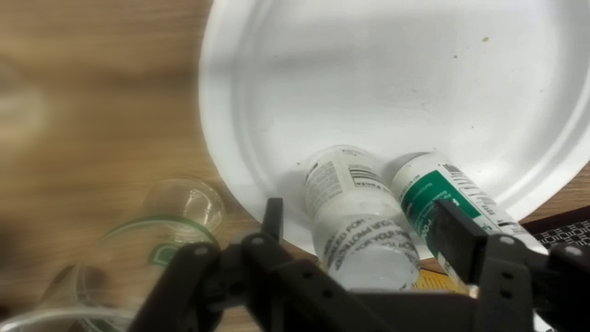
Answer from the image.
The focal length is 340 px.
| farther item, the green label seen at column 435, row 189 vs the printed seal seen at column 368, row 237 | the green label |
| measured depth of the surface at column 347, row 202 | 15.6 cm |
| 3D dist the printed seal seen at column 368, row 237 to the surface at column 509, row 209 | 12.4 cm |
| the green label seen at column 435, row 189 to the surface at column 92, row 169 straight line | 20.1 cm |
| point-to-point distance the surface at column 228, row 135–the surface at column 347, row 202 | 7.2 cm |
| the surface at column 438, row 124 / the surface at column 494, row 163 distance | 4.8 cm |
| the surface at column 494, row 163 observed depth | 21.1 cm |
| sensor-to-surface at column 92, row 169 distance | 20.7 cm |
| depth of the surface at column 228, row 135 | 18.0 cm |
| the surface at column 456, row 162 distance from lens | 21.3 cm |
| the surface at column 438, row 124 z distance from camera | 20.0 cm |
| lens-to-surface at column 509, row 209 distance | 21.0 cm |
